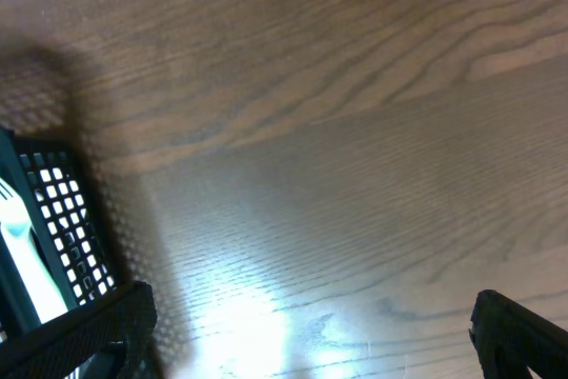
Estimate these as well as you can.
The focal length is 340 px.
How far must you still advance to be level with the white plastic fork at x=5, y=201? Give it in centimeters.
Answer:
Along where the gripper points, the separation between its tips and the white plastic fork at x=5, y=201 is 17.8 centimeters.
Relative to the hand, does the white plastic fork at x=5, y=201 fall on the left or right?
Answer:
Relative to the end effector, the white plastic fork at x=5, y=201 falls on the left.
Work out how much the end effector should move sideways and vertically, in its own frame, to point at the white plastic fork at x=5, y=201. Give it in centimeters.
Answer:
To line the gripper up with the white plastic fork at x=5, y=201 in its own frame, it should move 25.5 centimeters to the left and 5.6 centimeters down.
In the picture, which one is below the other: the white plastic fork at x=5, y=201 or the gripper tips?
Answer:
The gripper tips appear below the white plastic fork at x=5, y=201 in the picture.
